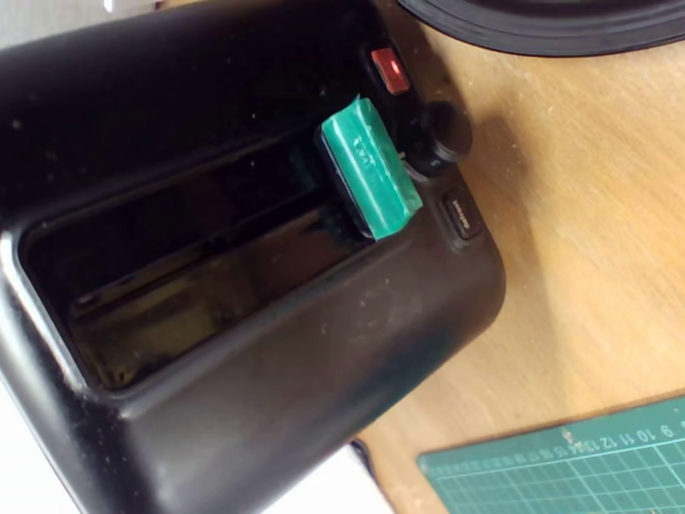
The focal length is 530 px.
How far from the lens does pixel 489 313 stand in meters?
0.306

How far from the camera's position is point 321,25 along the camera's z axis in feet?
0.888

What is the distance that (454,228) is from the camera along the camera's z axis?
0.287 meters

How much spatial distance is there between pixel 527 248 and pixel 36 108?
0.269m

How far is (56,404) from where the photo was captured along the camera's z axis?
0.173 meters

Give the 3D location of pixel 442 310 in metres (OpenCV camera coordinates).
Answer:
(0.051, 0.027, 0.274)

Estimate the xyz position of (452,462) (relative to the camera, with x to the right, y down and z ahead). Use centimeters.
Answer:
(9.8, 18.2, 47.5)

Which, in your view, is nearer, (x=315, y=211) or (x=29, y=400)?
(x=29, y=400)

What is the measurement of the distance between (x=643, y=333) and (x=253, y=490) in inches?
8.77

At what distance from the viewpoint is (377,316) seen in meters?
0.246

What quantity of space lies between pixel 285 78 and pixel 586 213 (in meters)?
0.174

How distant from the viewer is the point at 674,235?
265mm

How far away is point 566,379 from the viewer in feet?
1.139

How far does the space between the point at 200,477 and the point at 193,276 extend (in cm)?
7.3

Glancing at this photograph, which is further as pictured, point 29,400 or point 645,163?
point 645,163

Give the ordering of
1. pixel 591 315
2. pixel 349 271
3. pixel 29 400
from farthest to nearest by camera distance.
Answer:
1. pixel 591 315
2. pixel 349 271
3. pixel 29 400

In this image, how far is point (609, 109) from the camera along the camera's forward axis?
265 millimetres

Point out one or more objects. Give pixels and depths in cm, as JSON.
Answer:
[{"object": "black knob", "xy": [443, 135], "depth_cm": 27.2}, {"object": "lever", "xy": [372, 168], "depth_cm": 23.8}, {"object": "toaster", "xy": [194, 285], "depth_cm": 19.8}, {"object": "red button", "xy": [389, 70], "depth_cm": 28.7}]
